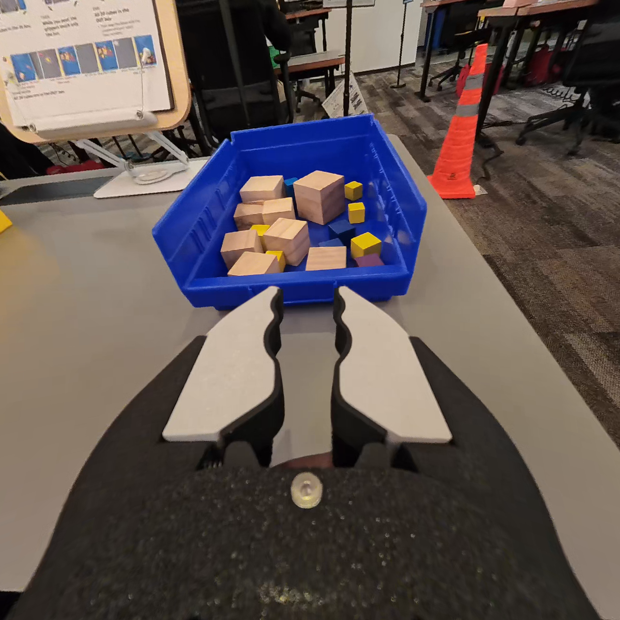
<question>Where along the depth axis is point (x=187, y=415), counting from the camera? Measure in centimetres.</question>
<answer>6.6</answer>
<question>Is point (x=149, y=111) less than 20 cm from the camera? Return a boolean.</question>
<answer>false</answer>
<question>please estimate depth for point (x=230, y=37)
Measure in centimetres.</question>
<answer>118.0</answer>
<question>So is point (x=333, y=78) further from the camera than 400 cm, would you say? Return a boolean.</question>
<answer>false</answer>
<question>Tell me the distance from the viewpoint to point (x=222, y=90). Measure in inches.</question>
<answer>57.4</answer>
